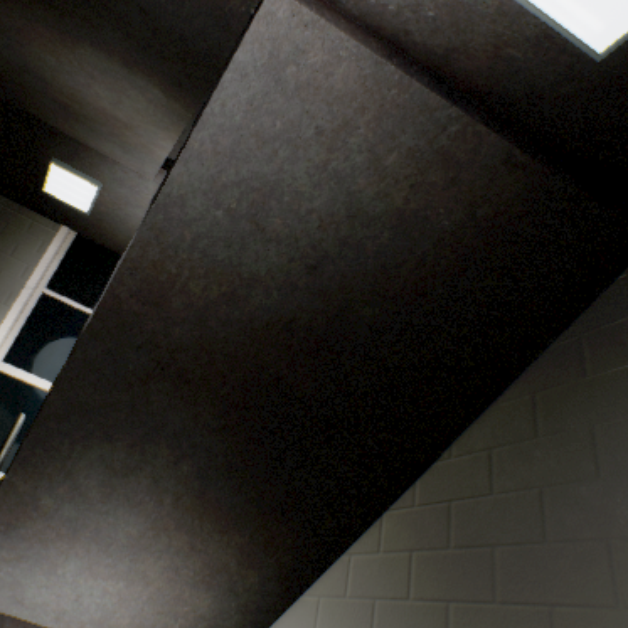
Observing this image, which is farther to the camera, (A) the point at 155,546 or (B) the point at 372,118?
(A) the point at 155,546

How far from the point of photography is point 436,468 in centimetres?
236

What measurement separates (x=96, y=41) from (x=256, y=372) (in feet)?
5.34

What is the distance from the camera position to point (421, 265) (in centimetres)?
189

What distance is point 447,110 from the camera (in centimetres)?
163

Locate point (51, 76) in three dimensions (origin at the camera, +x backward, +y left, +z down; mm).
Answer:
(-2932, 1586, -1434)

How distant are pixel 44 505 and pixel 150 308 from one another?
112 cm

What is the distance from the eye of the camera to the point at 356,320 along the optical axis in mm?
1981

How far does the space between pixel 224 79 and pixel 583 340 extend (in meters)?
1.50

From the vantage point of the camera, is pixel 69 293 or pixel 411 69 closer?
pixel 411 69

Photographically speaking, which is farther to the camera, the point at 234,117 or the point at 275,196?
the point at 275,196

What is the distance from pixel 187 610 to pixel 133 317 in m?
1.68

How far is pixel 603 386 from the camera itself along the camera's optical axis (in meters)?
1.89

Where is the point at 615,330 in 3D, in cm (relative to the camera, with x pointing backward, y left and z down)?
(-194, -97, 4)

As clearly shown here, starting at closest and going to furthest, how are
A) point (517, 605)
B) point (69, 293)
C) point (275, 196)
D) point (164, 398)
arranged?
point (275, 196), point (517, 605), point (164, 398), point (69, 293)

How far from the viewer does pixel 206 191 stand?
5.43 ft

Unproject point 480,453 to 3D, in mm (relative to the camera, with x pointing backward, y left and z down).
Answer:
(-2200, -603, 507)

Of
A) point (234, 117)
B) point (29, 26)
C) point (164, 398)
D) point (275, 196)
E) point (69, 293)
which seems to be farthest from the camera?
point (69, 293)

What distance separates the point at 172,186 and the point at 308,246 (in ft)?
1.62

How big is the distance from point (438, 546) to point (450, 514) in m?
0.12

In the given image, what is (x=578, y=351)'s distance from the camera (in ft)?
6.65

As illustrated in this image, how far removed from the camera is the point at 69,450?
2141 mm

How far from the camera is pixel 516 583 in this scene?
1.87 metres
